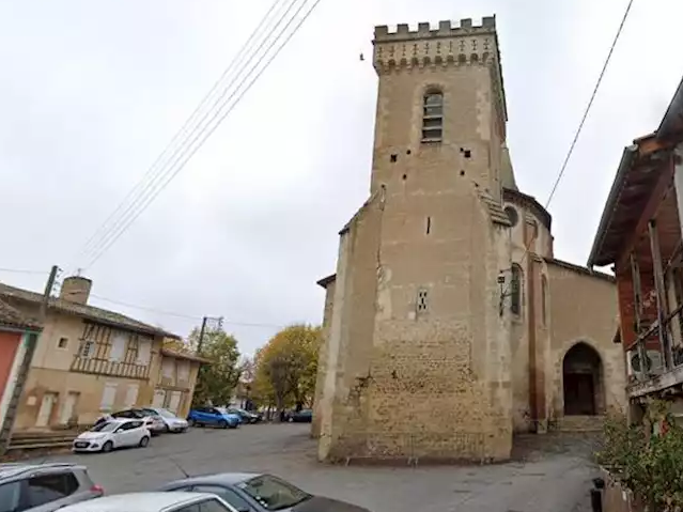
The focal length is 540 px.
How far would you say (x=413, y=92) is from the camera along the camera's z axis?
2467 centimetres

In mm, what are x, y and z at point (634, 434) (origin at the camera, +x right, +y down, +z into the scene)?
(4301, 2608, 8010)

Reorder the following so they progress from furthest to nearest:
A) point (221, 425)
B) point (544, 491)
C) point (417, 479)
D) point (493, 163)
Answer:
point (221, 425)
point (493, 163)
point (417, 479)
point (544, 491)

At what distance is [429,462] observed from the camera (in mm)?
18869

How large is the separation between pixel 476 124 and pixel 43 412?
79.3 ft

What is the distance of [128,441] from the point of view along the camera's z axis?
2412cm

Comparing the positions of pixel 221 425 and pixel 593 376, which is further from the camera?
pixel 221 425

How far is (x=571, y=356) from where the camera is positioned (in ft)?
93.9

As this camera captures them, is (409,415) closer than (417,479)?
No

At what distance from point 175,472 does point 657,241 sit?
1524cm

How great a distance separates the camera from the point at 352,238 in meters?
22.6

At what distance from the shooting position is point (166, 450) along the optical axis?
23.3 metres

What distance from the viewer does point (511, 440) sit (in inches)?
776

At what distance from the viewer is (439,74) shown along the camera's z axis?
24.6 m

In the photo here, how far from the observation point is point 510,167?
34493 millimetres

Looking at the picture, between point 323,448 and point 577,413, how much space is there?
48.9ft

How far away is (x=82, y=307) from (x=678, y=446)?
30.2 metres

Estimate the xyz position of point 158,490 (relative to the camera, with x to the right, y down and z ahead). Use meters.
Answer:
(-2.80, 3.58, 8.35)

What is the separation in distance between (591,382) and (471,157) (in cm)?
1403

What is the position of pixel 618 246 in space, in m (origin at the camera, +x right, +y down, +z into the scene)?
(5.81, -0.22, 11.30)

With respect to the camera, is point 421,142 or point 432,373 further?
point 421,142

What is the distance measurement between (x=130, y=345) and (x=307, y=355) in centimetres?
1851

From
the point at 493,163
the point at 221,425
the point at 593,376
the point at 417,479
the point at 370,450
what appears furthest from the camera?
the point at 221,425
